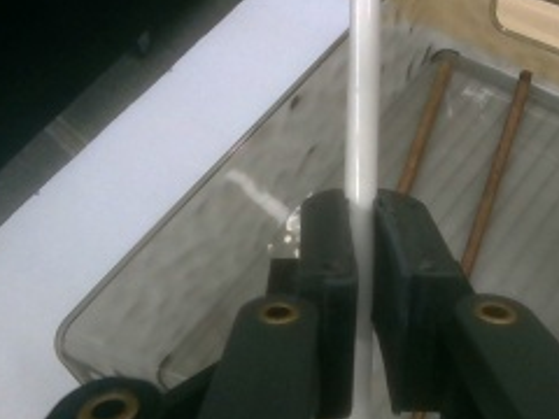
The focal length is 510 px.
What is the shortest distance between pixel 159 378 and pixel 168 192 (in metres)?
0.113

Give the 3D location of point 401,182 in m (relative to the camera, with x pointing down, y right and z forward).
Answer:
(-0.015, 0.067, 0.272)

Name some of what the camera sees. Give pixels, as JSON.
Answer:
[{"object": "thin white plastic chopstick", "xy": [362, 91]}]

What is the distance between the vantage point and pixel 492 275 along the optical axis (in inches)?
9.41

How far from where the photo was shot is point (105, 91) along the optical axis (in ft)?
4.392

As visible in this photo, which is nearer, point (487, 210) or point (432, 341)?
point (432, 341)

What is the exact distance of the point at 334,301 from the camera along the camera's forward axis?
7.4 centimetres

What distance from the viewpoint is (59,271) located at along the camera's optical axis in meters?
0.315

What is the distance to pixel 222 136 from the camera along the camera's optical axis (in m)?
0.331

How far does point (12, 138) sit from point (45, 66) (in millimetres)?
183

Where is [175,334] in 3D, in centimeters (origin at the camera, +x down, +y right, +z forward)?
(6.3, -5.2, 26.3)

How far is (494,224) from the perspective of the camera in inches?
9.85

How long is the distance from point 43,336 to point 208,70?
0.200m

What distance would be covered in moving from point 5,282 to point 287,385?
315 mm

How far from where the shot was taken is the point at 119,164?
342 millimetres

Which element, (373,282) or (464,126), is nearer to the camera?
(373,282)

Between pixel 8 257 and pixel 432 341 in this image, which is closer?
pixel 432 341

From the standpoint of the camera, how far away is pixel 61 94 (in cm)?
124.2
